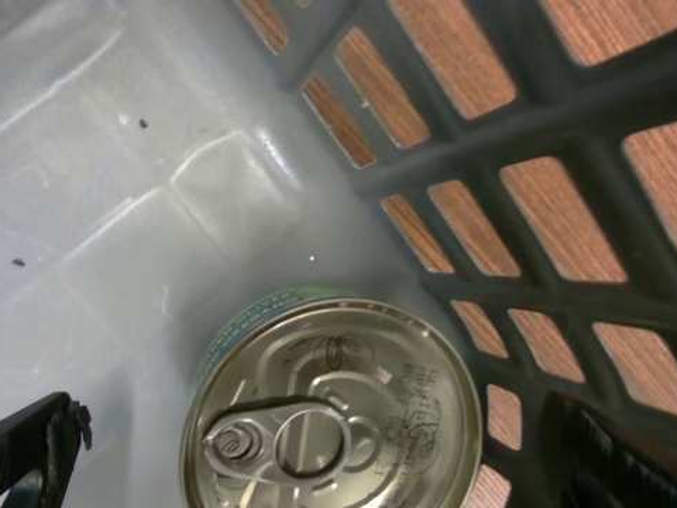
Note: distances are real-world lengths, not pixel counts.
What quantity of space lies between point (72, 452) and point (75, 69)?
0.099 m

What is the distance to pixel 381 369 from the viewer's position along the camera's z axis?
0.386 ft

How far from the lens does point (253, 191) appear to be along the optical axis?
0.139 m

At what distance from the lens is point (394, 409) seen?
12.0 cm

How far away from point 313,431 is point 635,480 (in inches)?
2.60

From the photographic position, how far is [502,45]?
0.230 ft

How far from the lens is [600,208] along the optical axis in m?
0.074

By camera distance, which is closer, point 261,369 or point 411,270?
point 261,369

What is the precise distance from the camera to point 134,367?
131 mm

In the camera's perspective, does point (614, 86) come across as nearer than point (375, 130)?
Yes

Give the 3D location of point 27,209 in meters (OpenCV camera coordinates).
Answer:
(-0.086, -0.012, 0.120)

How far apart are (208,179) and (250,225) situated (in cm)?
1.8

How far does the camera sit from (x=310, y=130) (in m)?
0.137

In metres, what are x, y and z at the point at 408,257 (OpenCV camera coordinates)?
(0.021, 0.001, 0.141)

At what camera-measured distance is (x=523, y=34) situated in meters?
0.066

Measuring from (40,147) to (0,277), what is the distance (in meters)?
0.037
